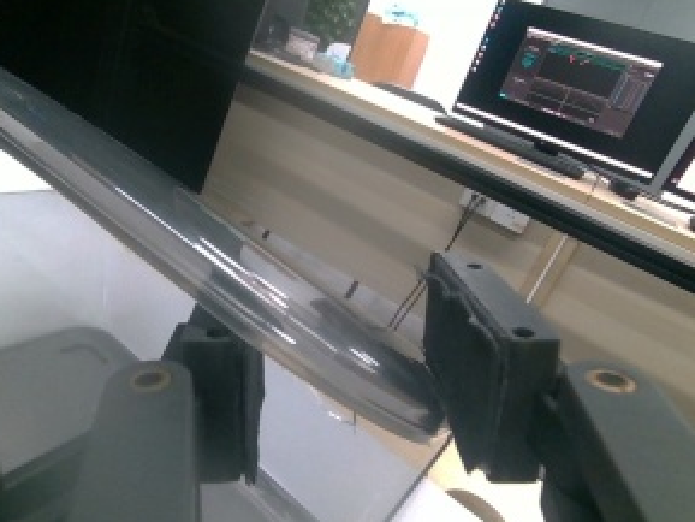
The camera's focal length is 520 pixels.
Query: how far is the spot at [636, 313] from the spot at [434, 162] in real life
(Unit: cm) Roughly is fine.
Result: 65 cm
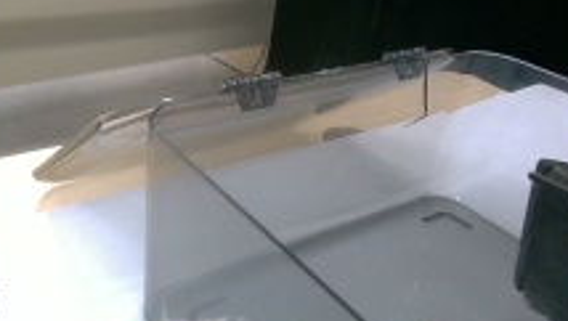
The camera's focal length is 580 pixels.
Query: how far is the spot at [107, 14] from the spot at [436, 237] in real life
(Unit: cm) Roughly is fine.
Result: 132 cm
